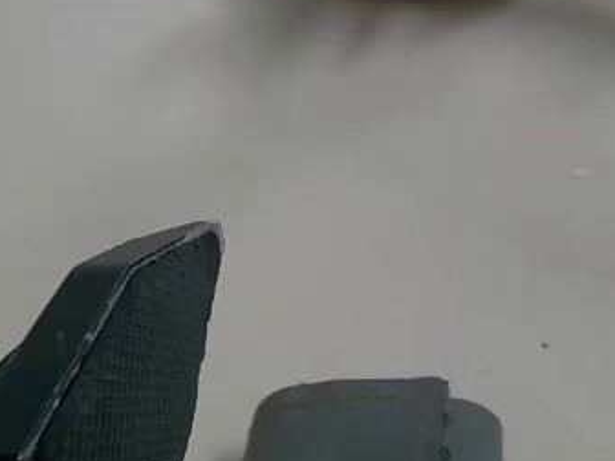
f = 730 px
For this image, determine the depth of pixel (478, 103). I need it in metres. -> 0.306
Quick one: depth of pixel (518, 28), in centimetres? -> 34.2
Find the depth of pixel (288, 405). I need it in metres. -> 0.185
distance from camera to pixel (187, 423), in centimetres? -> 9.3
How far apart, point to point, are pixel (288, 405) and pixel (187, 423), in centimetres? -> 9.5
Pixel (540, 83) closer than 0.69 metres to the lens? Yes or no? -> yes
